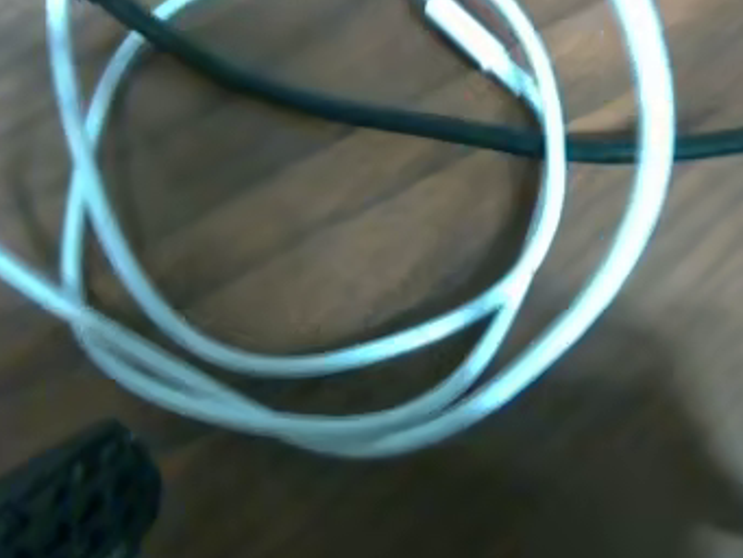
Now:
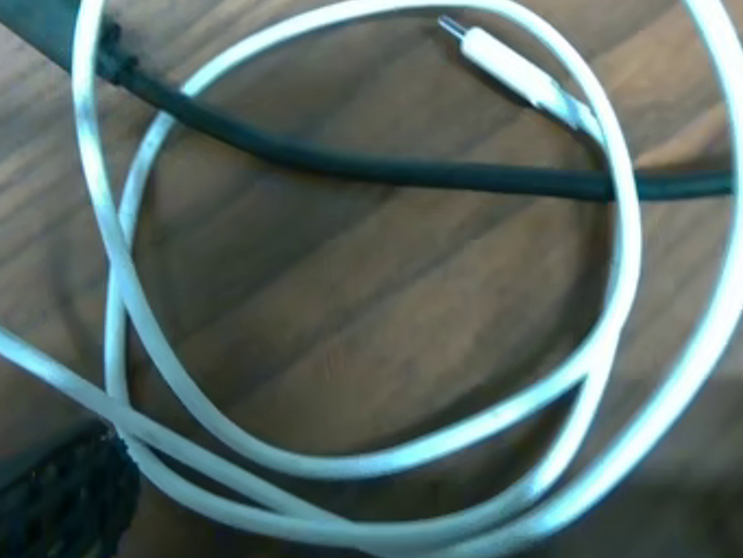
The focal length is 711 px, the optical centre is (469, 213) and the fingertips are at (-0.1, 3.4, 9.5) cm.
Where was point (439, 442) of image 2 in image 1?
[370, 351]
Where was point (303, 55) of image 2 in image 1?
out of view
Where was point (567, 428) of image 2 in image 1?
[479, 348]
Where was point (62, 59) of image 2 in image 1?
out of view
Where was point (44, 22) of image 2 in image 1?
out of view
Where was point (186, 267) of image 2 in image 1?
[148, 179]
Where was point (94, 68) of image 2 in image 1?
out of view
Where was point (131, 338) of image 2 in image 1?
[91, 242]
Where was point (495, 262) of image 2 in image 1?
[436, 203]
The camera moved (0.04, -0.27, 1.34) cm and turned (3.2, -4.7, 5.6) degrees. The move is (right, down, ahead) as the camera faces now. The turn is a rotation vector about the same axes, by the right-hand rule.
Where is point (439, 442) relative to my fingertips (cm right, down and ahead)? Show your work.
Same point in image 1: (370, 351)
Lens distortion: small
Without the rotation = (370, 351) rotated by (-3.2, 4.7, -5.6) degrees = (444, 398)
Shift in y = 398 - 442 = -44 px
Pixels from centre = 398 - 213 = 185 px
Depth = (focal length * move down - pixels from centre * move ahead) / shift = (711 * (-0.27) - 185 * 1.34) / (-44) = (-191.97 - 247.9) / (-44) = -439.87 / (-44) = 10.0 cm
Right of the camera = (x - centre x) * depth / focal length = (439 - 469) * 10.0 / 711 = -0.4 cm
Down from the camera = (y - centre y) * depth / focal length = (442 - 213) * 10.0 / 711 = 3.2 cm
Offset = (right, down, depth) - fingertips = (-0.4, 3.2, 10.0) - (-0.1, 3.4, 9.5) = (-0.3, -0.2, 0.5) cm
Between the fingers? yes
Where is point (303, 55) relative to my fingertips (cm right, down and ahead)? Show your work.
Same point in image 1: out of view, so can't triangulate
Depth by eye: about 13.7 cm
Right of the camera = (x - centre x) * depth / focal length = (303 - 469) * 13.7 / 711 = -3.2 cm
Down from the camera = (y - centre y) * depth / focal length = (55 - 213) * 13.7 / 711 = -3.0 cm
Offset = (right, down, depth) - fingertips = (-3.2, -3.0, 13.7) - (-0.1, 3.4, 9.5) = (-3.1, -6.4, 4.2) cm
Between the fingers? no
